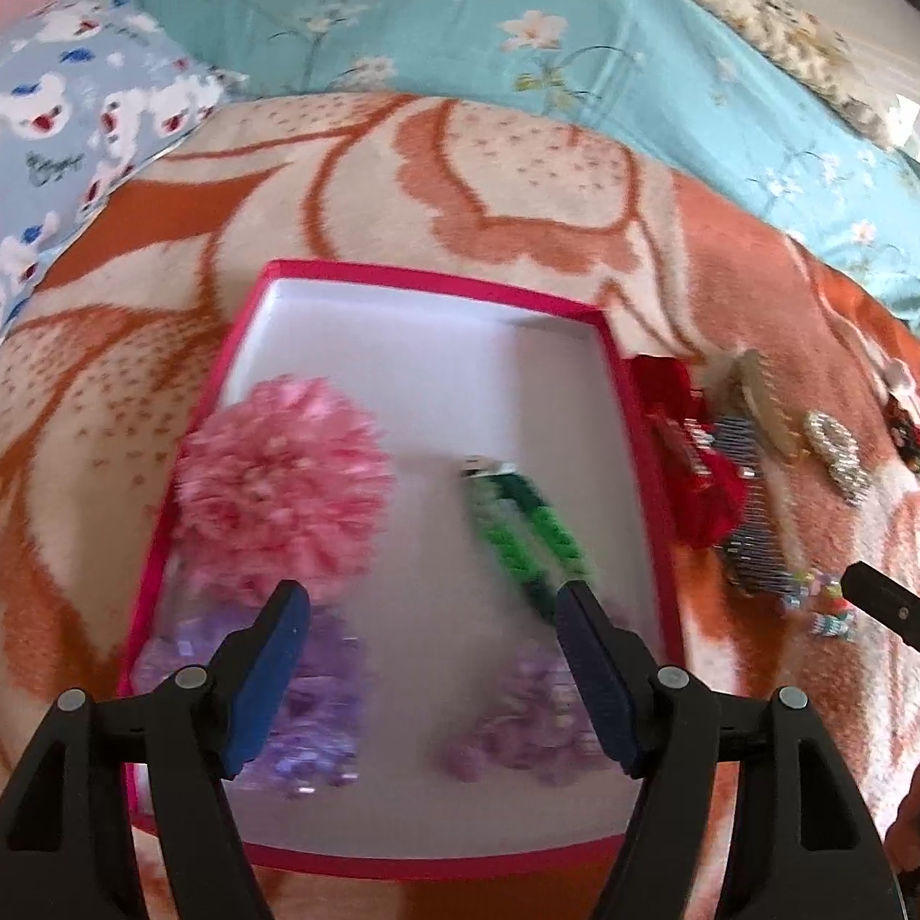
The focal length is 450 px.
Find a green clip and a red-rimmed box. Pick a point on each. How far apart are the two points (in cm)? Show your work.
Green clip: at (526, 525), depth ≈ 18.9 cm
Red-rimmed box: at (640, 445), depth ≈ 21.0 cm
Offset in the image plane ≈ 7.5 cm
Depth offset = 21.0 - 18.9 = 2.1 cm
Straight-line distance = sqrt(offset in the image plane^2 + depth offset^2) = sqrt(7.5^2 + 2.1^2) = 7.8 cm
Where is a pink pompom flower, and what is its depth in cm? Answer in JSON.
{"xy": [283, 473], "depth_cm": 14.9}
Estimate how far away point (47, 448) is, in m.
0.174
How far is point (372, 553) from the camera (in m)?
0.184
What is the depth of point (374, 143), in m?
0.338
